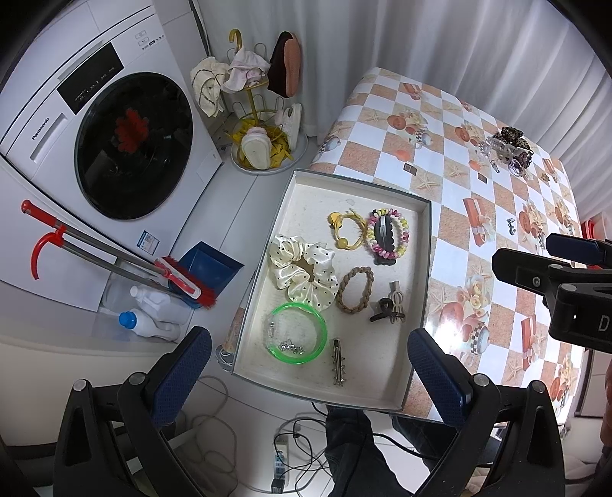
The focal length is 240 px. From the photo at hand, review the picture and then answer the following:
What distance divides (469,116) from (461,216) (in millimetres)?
372

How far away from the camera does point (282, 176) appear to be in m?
1.05

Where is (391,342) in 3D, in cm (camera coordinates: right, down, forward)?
(10.8, 10.5, 28.0)

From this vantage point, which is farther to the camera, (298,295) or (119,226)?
(119,226)

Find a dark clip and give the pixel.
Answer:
(388, 235)

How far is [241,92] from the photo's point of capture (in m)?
0.93

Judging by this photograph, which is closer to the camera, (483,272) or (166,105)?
(483,272)

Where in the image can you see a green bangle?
(298, 333)

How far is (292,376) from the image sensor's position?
27.1 cm

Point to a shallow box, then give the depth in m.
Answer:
[421, 268], 0.298 m

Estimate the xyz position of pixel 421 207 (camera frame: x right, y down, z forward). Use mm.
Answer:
(172, -81, 326)

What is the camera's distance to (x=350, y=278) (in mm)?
302

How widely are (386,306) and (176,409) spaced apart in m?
0.27

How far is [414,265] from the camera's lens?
1.021 feet

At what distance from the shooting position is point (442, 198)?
0.35 m

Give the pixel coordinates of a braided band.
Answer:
(356, 289)

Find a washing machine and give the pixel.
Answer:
[115,145]

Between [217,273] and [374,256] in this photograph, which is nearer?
[374,256]

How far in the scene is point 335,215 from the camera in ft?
1.07

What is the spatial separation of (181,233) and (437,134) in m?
1.03

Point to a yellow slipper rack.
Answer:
[258,121]

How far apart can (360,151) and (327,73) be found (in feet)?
2.03

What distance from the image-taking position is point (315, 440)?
697 millimetres
